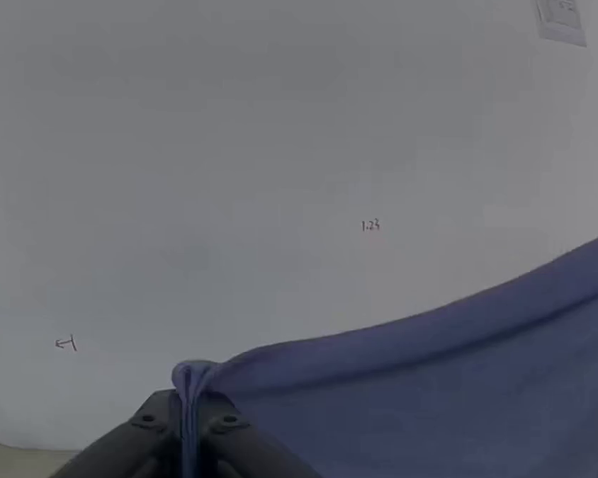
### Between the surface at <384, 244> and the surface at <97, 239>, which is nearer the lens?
The surface at <97, 239>

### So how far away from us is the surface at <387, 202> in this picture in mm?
820 mm

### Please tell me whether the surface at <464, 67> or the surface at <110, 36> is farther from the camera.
The surface at <464, 67>

